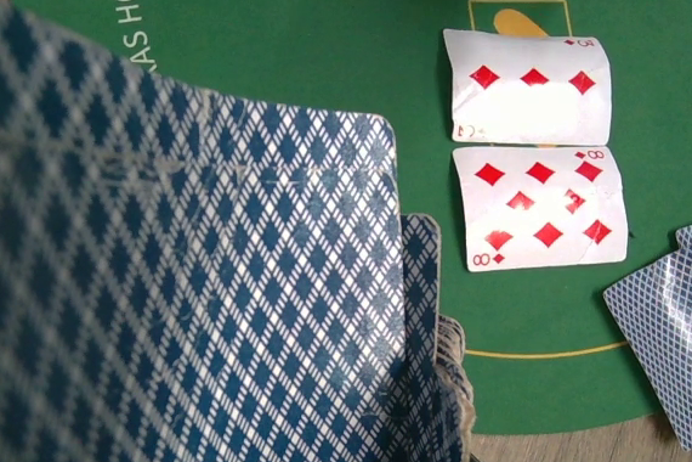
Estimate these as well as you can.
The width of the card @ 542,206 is 5.8 cm.
